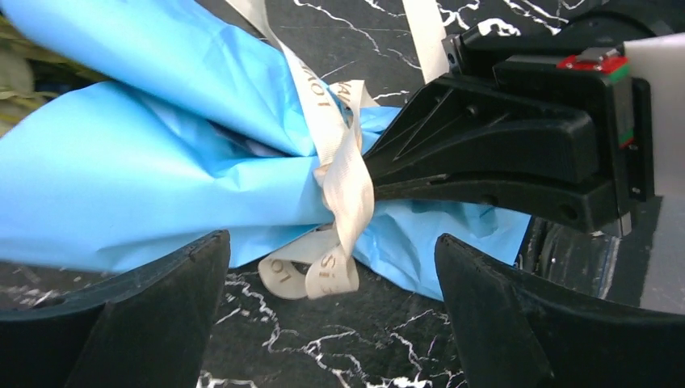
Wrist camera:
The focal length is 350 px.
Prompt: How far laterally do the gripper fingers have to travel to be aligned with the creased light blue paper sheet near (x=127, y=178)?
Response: 8.6 cm to the left.

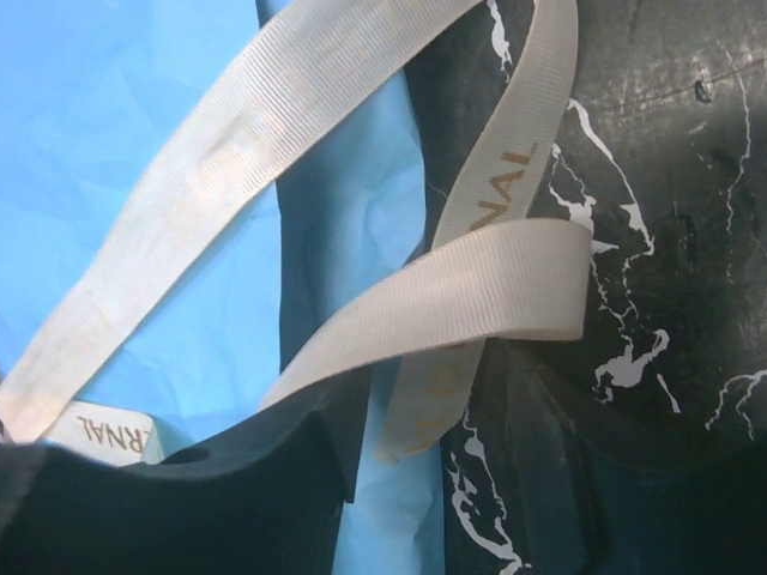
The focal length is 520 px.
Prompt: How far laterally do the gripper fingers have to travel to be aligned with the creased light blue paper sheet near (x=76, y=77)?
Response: 9.1 cm to the left.

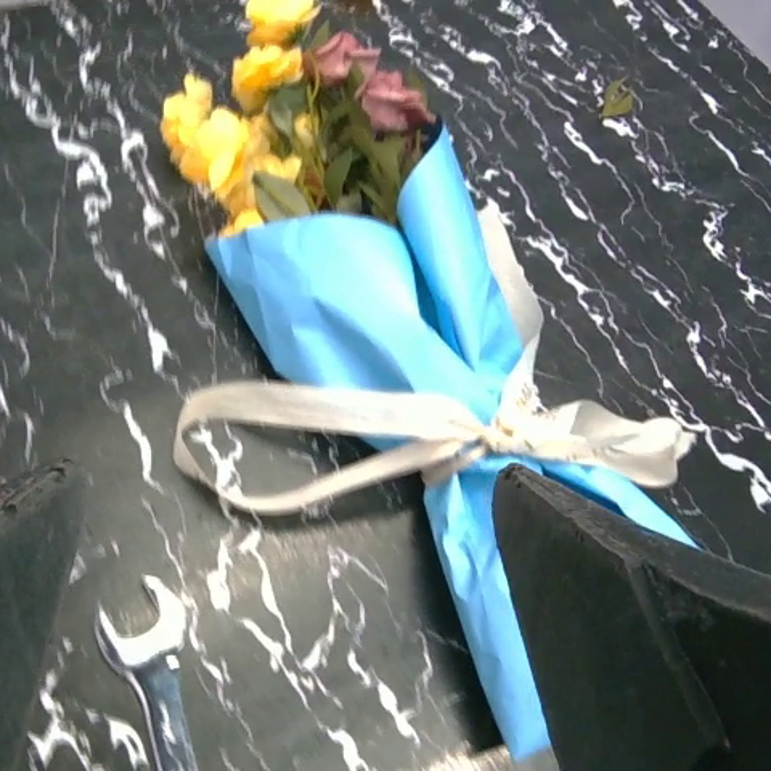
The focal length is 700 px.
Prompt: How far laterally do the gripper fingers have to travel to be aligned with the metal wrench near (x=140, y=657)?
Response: 8.0 cm to the left.

